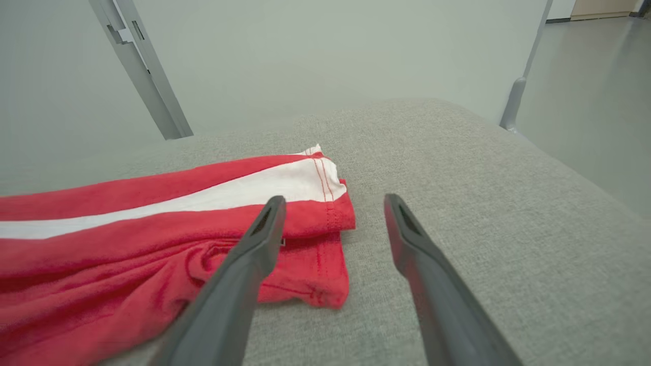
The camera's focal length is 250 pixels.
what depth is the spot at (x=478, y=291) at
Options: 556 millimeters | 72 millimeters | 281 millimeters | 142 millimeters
142 millimeters
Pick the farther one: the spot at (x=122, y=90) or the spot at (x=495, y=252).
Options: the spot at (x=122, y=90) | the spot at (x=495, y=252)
the spot at (x=122, y=90)
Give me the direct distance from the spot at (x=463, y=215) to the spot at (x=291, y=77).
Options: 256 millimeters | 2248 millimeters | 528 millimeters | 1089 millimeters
528 millimeters
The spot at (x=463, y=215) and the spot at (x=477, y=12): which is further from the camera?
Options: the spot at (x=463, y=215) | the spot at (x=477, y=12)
the spot at (x=477, y=12)
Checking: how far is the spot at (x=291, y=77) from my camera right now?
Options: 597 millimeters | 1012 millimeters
597 millimeters
